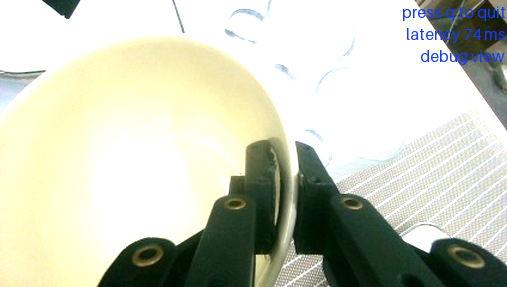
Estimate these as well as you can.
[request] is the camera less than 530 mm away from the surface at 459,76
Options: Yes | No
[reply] Yes
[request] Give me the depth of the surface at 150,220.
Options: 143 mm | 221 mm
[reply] 143 mm
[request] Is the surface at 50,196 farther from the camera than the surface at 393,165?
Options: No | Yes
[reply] No
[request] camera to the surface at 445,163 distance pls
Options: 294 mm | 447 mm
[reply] 294 mm
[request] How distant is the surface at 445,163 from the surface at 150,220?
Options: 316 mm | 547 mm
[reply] 316 mm
